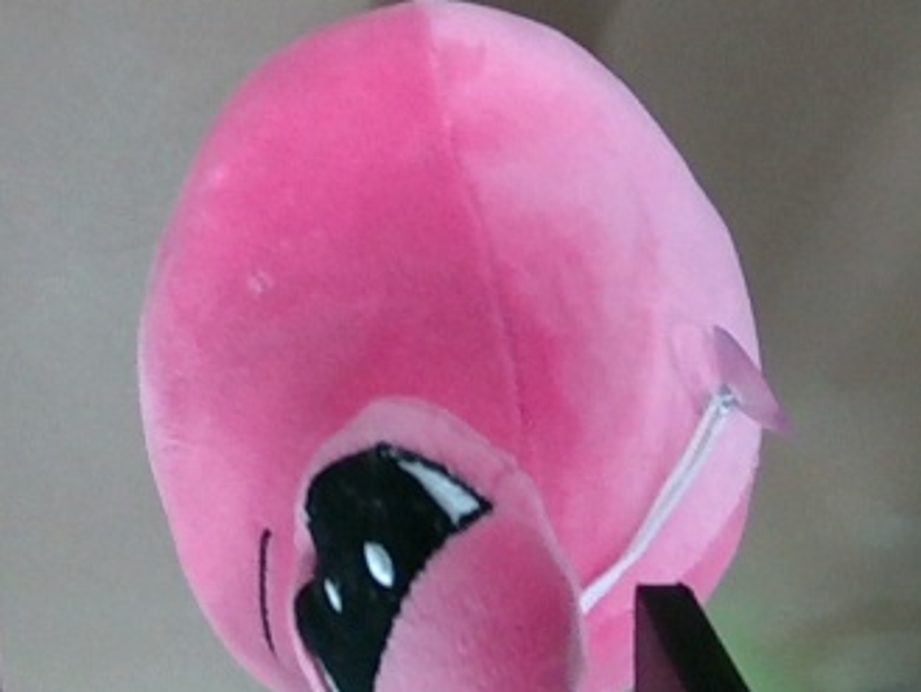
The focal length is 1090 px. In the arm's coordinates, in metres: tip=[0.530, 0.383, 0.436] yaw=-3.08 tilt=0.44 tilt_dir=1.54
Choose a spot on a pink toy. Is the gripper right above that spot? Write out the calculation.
Pink toy: at (457, 402)
Going straight down, the gripper lands at: (320, 560)
Gap right in the image ≈ 0.023 m
Gap up in the image ≈ 0.009 m
Image right, in the arm's axes = (cos(yaw), sin(yaw)) = (cos(-3.08), sin(-3.08)) = (-0.998, -0.062)
Image up, in the arm's axes = (-sin(yaw), cos(yaw)) = (0.062, -0.998)
Move = gap right * image right + gap up * image up = 0.023 * (-0.998, -0.062) + 0.009 * (0.062, -0.998) = (-0.022, -0.010) m
Target = tip + move = (0.530, 0.383) + (-0.022, -0.010) = (0.508, 0.373) m
Distance to move = sqrt((-0.022)^2 + (-0.010)^2) = 0.024 m
Lined up (within 0.02 m)? 0.024 >= 0.02, so no
